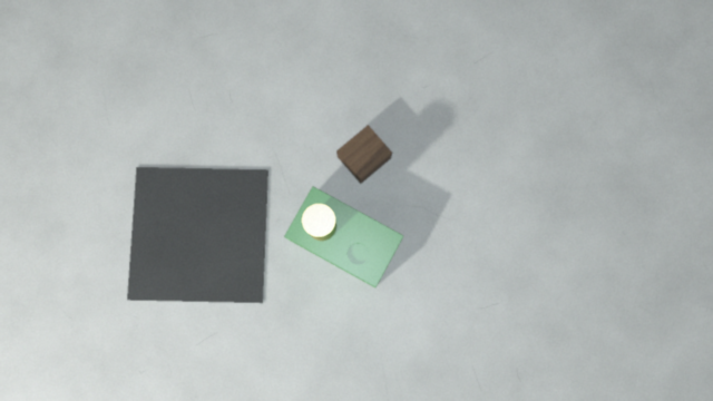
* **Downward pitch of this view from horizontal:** 82 degrees
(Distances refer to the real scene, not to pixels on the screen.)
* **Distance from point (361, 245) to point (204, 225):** 12.9 cm
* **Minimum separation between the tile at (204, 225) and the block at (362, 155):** 5.6 cm
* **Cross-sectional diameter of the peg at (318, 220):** 2.2 cm
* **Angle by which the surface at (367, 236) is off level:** 1 degree
